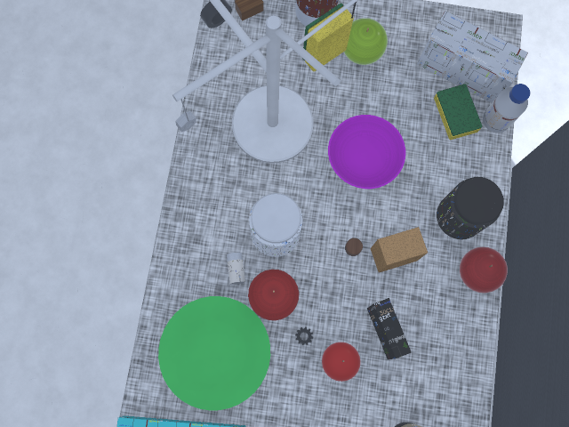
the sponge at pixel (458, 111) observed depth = 1205 mm.
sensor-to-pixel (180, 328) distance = 1125 mm.
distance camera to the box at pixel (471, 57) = 1156 mm.
